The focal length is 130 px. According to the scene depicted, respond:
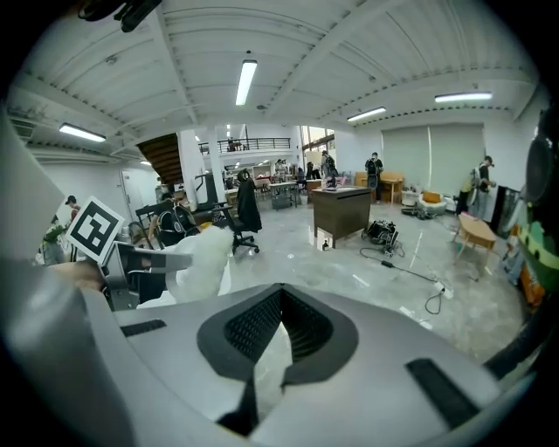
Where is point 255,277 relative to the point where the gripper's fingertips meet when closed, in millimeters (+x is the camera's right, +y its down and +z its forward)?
(-259, 537, 1200)

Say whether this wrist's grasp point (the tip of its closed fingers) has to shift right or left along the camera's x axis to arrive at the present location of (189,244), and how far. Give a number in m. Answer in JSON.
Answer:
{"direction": "left", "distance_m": 0.154}

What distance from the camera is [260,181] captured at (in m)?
4.673

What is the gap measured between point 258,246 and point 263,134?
543.5 centimetres

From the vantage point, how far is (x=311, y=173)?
4369 mm

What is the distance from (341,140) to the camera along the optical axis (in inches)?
184.58

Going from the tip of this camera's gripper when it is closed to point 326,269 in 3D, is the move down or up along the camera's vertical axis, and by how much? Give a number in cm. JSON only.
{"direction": "down", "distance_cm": 46.0}

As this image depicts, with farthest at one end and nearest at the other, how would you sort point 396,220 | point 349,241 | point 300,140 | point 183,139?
1. point 300,140
2. point 183,139
3. point 396,220
4. point 349,241

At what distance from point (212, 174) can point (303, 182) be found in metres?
2.966

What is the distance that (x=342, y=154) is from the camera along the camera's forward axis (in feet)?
15.766

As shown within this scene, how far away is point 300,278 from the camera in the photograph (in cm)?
123.9

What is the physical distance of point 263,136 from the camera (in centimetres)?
529.1

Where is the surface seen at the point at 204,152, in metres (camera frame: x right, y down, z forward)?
(-3.040, -2.746, 4.502)

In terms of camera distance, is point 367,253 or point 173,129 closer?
point 367,253

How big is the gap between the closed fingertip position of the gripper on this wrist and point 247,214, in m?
1.509

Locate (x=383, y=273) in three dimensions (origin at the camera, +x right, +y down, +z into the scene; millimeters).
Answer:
(1029, 533, 1084)

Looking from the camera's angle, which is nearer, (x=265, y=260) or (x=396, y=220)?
(x=265, y=260)

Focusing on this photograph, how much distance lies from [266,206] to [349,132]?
4168 mm

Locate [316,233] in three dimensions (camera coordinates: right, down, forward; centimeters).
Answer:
(54.5, 19.3, 197.0)

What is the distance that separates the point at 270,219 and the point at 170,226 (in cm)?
197.4

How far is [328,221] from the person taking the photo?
1.638 meters

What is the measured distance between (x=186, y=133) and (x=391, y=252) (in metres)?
5.192

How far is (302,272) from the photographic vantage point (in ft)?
4.299

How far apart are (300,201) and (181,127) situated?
153.36 inches

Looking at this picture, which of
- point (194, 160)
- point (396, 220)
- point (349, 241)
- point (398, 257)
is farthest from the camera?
point (194, 160)

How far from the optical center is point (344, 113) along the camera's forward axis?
2869mm

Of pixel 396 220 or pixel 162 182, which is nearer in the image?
pixel 396 220
